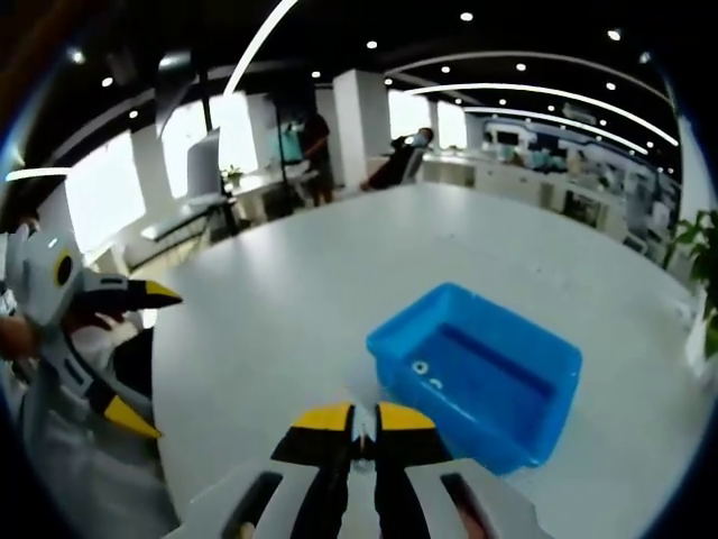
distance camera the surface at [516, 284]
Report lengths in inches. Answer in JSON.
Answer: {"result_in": 12.6}
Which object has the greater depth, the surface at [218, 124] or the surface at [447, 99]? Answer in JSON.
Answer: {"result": "surface at [447, 99]"}
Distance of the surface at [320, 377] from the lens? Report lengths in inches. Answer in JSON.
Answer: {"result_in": 8.8}
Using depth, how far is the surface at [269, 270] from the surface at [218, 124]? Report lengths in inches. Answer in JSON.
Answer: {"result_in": 158.7}
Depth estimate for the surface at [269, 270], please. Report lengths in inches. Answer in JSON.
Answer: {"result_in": 16.7}
